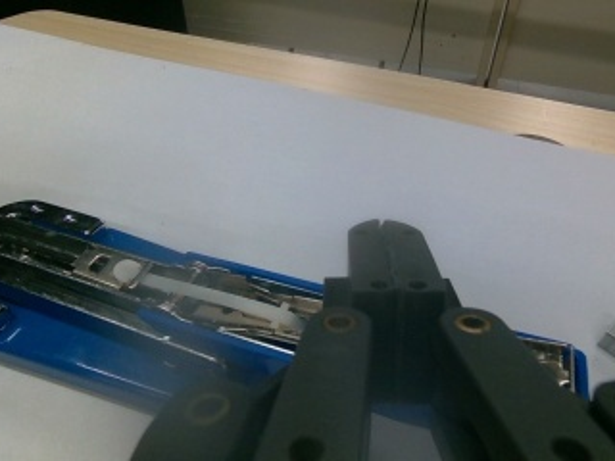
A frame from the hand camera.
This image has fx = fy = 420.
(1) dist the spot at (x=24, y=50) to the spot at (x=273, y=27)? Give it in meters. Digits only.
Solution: 1.193
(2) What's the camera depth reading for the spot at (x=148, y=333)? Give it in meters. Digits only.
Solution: 0.128
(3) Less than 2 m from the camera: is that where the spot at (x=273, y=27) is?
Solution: Yes.
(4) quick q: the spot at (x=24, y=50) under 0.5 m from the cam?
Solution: Yes.
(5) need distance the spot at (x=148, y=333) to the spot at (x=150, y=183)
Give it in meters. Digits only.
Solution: 0.106
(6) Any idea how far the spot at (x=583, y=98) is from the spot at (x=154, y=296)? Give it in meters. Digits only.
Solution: 1.401
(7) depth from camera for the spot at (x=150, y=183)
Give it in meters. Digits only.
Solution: 0.214
